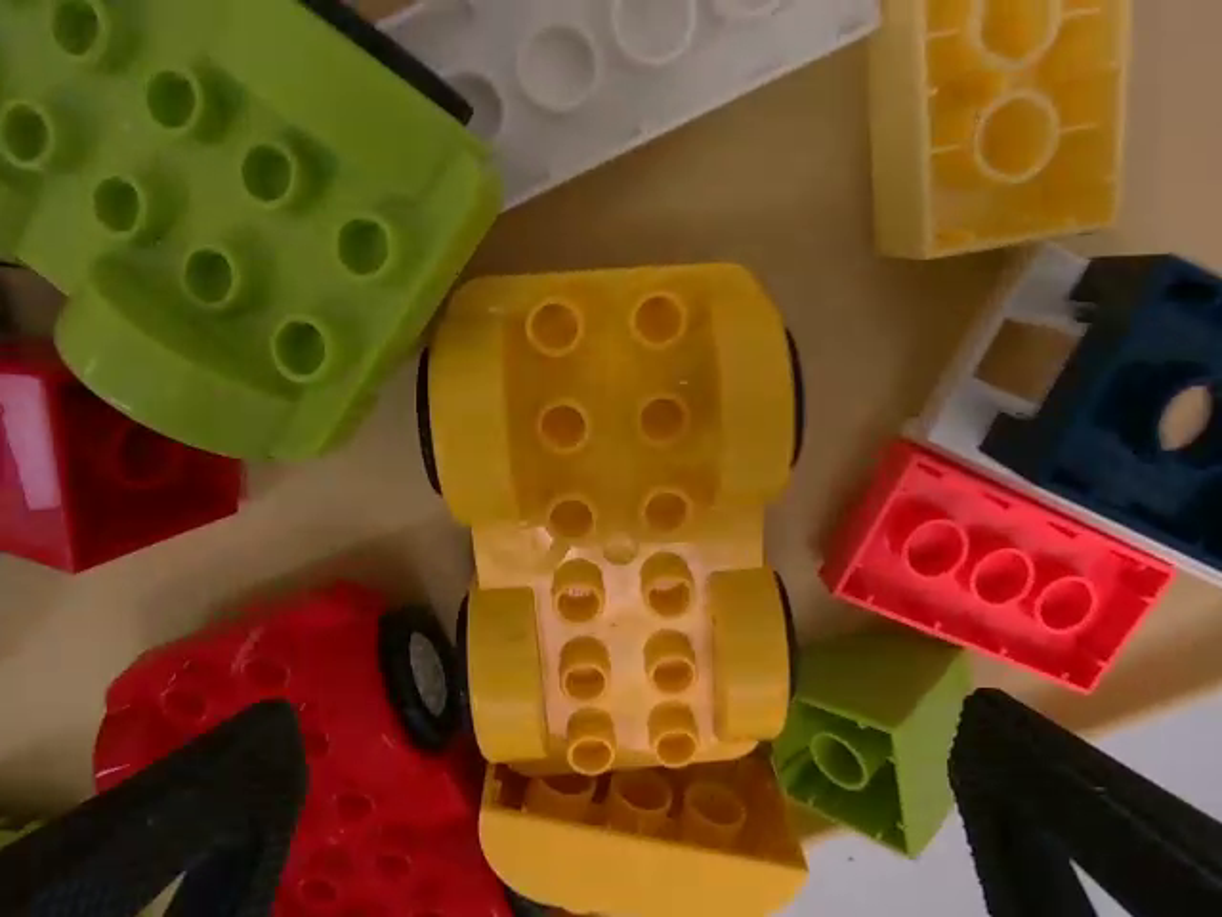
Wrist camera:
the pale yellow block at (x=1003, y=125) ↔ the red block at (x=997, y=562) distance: 0.083 metres
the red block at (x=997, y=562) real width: 0.032 metres
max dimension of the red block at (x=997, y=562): 0.062 metres
